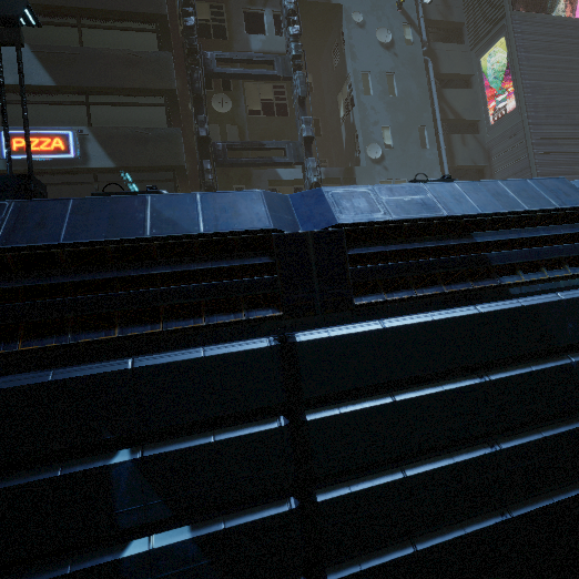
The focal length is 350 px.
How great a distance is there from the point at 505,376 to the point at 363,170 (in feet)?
51.4

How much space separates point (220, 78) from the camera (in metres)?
15.8

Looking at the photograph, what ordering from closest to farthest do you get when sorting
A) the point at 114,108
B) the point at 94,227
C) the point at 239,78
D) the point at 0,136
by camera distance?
the point at 94,227 < the point at 0,136 < the point at 114,108 < the point at 239,78

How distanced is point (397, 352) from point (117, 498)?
3540 mm

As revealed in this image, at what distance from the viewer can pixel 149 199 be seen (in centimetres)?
506

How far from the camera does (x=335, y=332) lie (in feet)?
14.5

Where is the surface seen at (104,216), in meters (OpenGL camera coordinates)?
(-2.36, 0.94, -4.73)

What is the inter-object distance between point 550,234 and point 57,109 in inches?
626

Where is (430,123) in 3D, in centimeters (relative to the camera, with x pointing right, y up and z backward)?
(803, 936, -1959)

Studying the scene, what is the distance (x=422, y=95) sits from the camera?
1962 cm

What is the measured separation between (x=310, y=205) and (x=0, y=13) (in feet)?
22.4

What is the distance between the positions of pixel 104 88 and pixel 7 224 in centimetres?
1165

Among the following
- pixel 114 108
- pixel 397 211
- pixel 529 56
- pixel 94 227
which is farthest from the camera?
pixel 529 56

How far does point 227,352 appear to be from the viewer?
4.12 m

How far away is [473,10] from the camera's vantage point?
2173 centimetres

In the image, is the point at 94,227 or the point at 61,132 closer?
the point at 94,227

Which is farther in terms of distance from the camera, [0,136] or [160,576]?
[0,136]

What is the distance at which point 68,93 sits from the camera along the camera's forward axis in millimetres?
13429

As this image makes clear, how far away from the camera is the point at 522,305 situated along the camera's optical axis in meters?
4.98

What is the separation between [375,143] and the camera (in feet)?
61.2

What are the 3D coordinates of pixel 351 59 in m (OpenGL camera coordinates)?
(3.36, 12.36, -18.90)

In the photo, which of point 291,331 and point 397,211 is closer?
point 291,331

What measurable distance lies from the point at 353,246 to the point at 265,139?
1612 centimetres
